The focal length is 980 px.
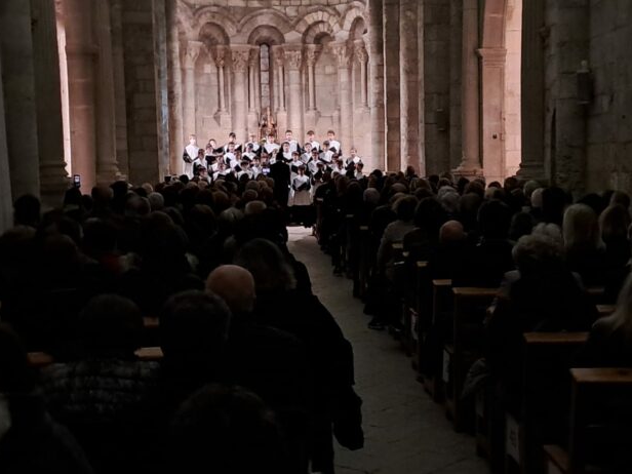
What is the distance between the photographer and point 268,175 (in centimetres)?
2529

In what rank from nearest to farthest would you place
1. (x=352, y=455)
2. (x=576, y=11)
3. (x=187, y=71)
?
(x=352, y=455)
(x=576, y=11)
(x=187, y=71)

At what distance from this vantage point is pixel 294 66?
33.2 m

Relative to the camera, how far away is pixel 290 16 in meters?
32.9

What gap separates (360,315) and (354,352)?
2.15 meters

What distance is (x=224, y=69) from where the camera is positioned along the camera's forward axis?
33.1 metres

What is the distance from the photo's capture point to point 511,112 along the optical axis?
62.2ft

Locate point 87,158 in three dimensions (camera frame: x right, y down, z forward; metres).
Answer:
(-3.82, -1.32, 16.44)

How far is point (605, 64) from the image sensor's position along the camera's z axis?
39.3ft

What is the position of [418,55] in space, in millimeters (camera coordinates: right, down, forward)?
(2401, -4258, 22885)

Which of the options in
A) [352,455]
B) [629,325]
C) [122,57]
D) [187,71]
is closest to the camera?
[629,325]

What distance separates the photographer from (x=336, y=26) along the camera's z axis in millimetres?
32400

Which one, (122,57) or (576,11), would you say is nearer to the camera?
(576,11)

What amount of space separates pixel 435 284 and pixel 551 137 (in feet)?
20.8

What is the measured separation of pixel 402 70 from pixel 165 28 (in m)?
6.25

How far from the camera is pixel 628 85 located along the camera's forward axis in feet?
36.9

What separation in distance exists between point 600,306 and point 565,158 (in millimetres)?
6985

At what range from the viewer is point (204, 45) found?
32.7 m

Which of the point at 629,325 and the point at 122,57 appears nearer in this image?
the point at 629,325

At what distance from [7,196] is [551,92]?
24.4 feet

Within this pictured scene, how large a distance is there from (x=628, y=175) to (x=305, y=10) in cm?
2286

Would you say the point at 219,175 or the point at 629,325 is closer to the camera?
the point at 629,325

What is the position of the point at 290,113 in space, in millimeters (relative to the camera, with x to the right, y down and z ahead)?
(-860, -4238, 33469)
